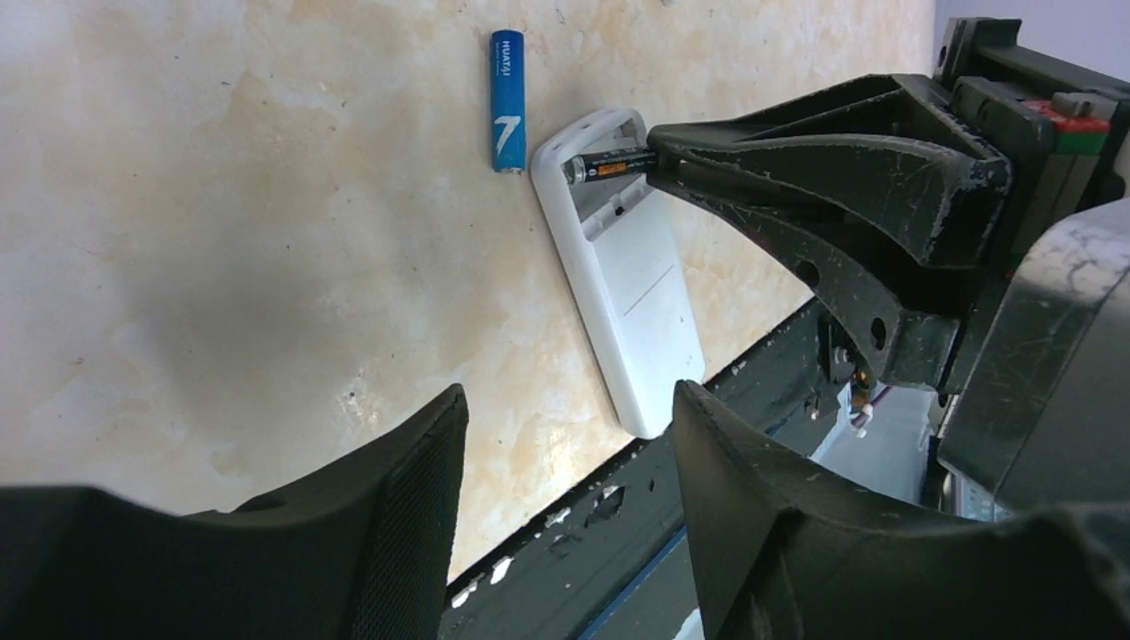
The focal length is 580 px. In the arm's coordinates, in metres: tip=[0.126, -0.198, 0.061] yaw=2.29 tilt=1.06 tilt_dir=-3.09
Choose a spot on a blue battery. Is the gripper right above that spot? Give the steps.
Blue battery: at (508, 43)
Spot straight below the gripper: (451, 367)
Offset right in the picture ~ 0.016 m
Offset up in the picture ~ 0.102 m
Picture right, in the arm's axes = (cos(yaw), sin(yaw)) = (cos(2.29), sin(2.29)) = (-0.659, 0.752)
Picture up, in the arm's axes = (-sin(yaw), cos(yaw)) = (-0.752, -0.659)
Move = offset right * picture right + offset up * picture up = 0.016 * (-0.659, 0.752) + 0.102 * (-0.752, -0.659) = (-0.087, -0.055) m
New position = tip + move = (0.126, -0.198) + (-0.087, -0.055) = (0.039, -0.253) m
Length of the move = sqrt((-0.087)**2 + (-0.055)**2) = 0.103 m
Lined up (within 0.02 m)? 0.103 >= 0.02, so no
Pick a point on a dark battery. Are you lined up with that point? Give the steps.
Dark battery: at (590, 167)
Spot straight below the gripper: (451, 367)
Offset right in the picture ~ 0.045 m
Offset up in the picture ~ 0.066 m
Picture right, in the arm's axes = (cos(yaw), sin(yaw)) = (cos(2.29), sin(2.29)) = (-0.659, 0.752)
Picture up, in the arm's axes = (-sin(yaw), cos(yaw)) = (-0.752, -0.659)
Move = offset right * picture right + offset up * picture up = 0.045 * (-0.659, 0.752) + 0.066 * (-0.752, -0.659) = (-0.079, -0.010) m
New position = tip + move = (0.126, -0.198) + (-0.079, -0.010) = (0.047, -0.208) m
Length of the move = sqrt((-0.079)**2 + (-0.010)**2) = 0.080 m
Lined up (within 0.02 m)? 0.080 >= 0.02, so no
